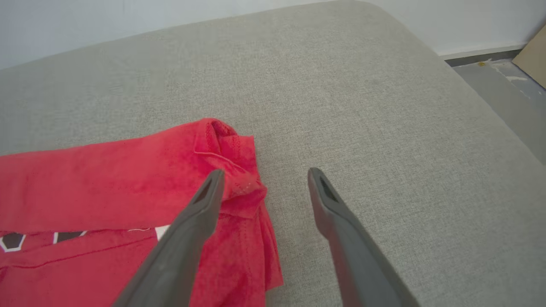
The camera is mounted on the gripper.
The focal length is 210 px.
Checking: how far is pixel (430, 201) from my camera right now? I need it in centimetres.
16.8cm or so.
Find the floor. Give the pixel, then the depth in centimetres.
(503, 81), 68.9cm
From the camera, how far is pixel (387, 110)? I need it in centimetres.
Roughly 21.4cm.
